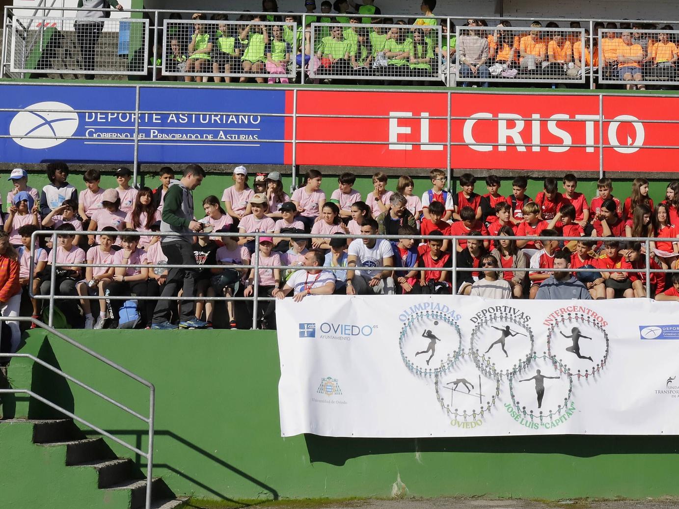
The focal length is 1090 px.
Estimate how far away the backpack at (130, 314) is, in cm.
1162.5
